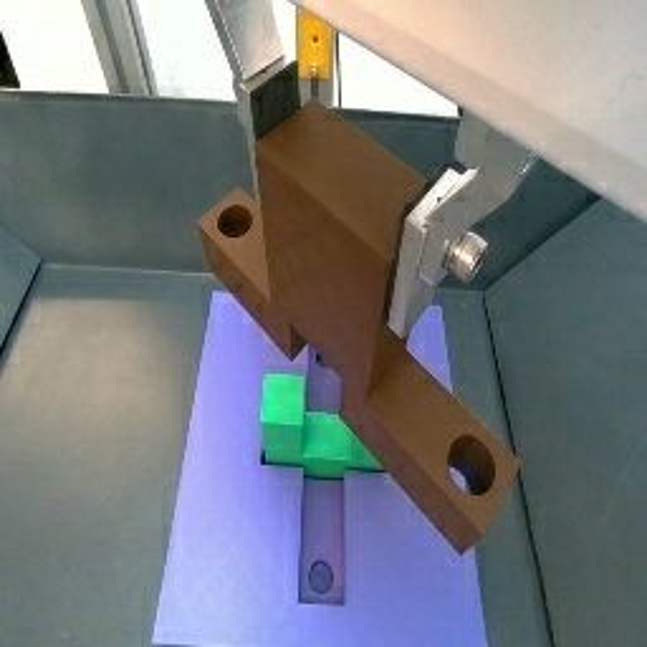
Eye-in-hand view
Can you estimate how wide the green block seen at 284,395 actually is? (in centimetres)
2.8 centimetres
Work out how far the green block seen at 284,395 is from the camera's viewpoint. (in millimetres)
286 millimetres
